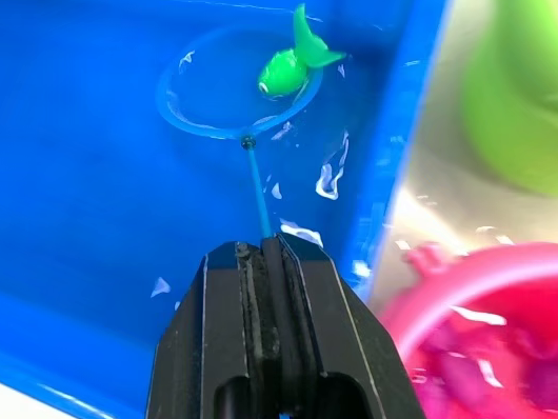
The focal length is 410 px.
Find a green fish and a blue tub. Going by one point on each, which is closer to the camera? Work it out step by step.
Green fish: at (291, 62), depth ≈ 16.8 cm
Blue tub: at (61, 201), depth ≈ 20.1 cm
Comparison: 16.8 < 20.1
Closer: green fish
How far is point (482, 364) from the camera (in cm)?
16.3
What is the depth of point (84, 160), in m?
0.202
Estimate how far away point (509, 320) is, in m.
0.162
